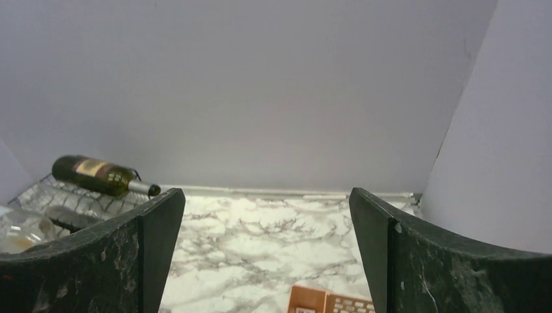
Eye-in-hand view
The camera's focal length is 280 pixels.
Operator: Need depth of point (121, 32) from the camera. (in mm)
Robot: approx. 580 millimetres
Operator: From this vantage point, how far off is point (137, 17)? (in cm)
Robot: approx. 55.9 centimetres
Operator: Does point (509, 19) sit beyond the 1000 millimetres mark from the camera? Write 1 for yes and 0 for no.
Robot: 0
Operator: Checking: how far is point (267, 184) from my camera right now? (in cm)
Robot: approx. 81.9 centimetres
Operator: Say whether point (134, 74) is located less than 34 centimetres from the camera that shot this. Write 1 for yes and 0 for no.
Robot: 0
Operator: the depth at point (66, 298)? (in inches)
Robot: approx. 2.6 inches
